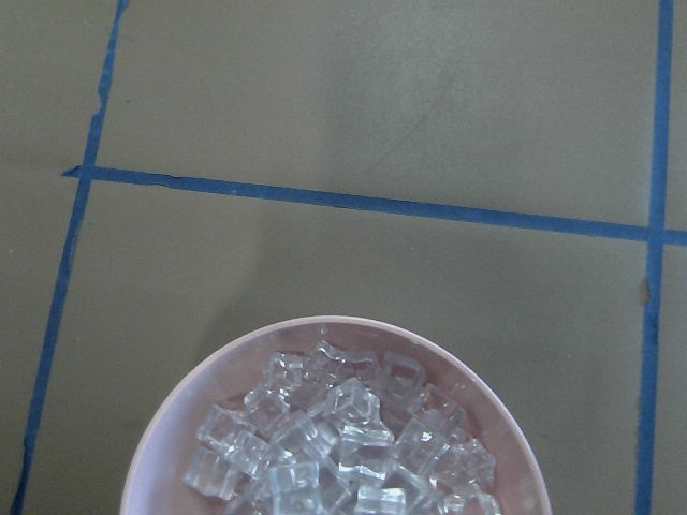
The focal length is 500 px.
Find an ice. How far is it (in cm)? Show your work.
Position in the image: (222, 424)
Opposite edges: (213, 449), (238, 412)
Span in the image = √((238 - 213)² + (449 - 412)²) = 45 px
True span ≈ 2.5 cm
Depth = focal length × true span / span in the image = 500 × 2.5 / 45 = 27.8 cm
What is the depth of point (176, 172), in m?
0.367
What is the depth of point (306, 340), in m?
0.280
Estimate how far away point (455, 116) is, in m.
0.357
